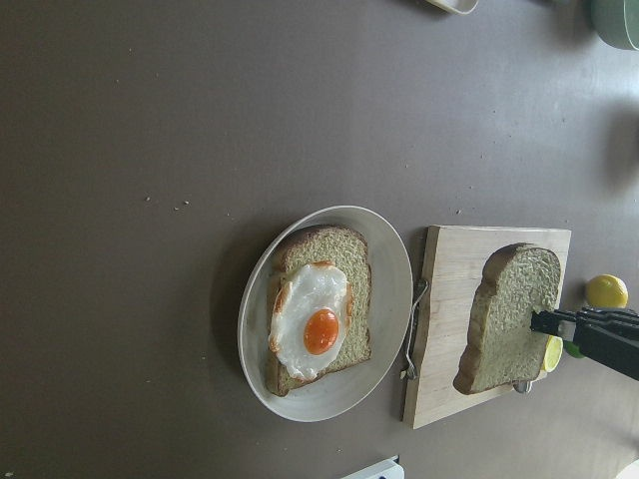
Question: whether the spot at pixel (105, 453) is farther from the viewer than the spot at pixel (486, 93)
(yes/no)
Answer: No.

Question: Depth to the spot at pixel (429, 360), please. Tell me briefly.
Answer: Its depth is about 53.2 centimetres.

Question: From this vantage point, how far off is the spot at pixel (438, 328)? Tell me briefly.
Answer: The spot at pixel (438, 328) sits about 53.4 centimetres away.

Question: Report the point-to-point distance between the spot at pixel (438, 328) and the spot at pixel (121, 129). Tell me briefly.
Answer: Approximately 39.2 centimetres.

